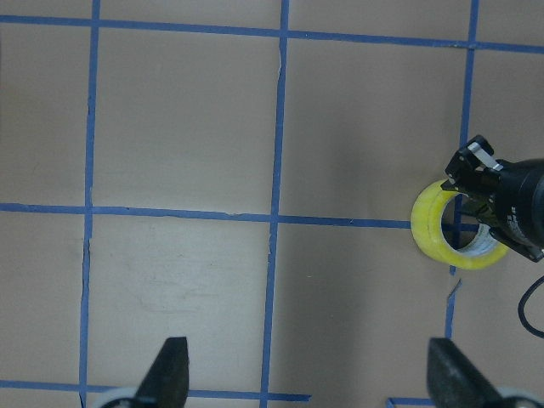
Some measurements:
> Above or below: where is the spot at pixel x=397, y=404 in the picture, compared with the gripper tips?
Below.
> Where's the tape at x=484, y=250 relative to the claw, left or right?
Right.
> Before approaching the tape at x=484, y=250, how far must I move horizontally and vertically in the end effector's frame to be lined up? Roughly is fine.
0.25 m to the right, 0.03 m down.
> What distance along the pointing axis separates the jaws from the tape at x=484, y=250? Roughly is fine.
0.32 m.
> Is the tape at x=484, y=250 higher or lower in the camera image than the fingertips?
Higher.
